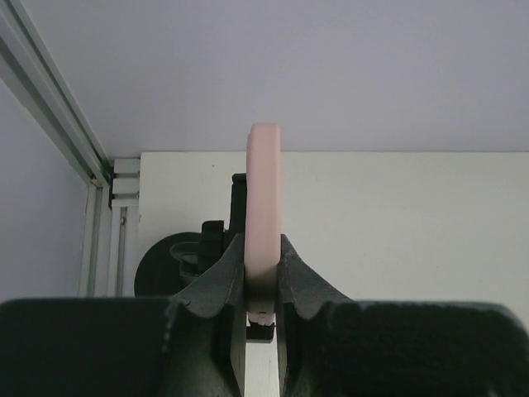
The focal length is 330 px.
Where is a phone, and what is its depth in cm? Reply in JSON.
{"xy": [264, 190], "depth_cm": 12.0}
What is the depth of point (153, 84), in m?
0.32
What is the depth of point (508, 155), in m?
0.54
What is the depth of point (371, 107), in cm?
38.9
